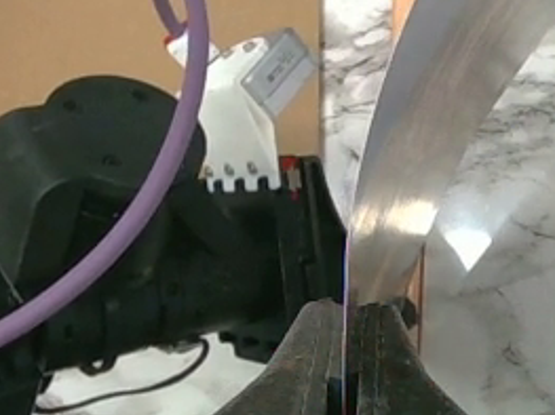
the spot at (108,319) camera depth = 33.5 centimetres
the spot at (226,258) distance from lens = 36.4 centimetres
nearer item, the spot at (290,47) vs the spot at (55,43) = The spot at (290,47)
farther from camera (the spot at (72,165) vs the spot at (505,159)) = The spot at (505,159)
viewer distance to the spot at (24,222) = 28.1 centimetres
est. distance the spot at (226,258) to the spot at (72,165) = 10.4 centimetres
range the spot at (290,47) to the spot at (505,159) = 15.1 centimetres
